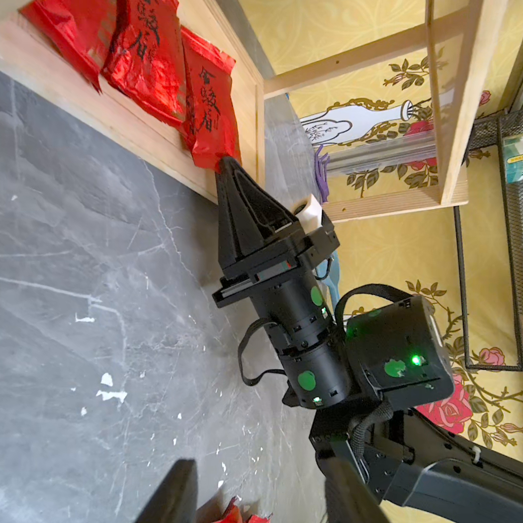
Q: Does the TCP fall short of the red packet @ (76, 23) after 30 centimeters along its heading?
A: no
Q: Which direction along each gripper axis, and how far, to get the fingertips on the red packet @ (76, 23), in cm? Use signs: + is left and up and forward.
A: (8.7, 12.3, 13.5)
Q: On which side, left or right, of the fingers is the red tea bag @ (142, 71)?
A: left
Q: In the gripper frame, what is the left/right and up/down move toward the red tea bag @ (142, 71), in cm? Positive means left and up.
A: (6.7, 10.7)
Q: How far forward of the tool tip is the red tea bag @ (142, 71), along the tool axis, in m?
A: 0.168
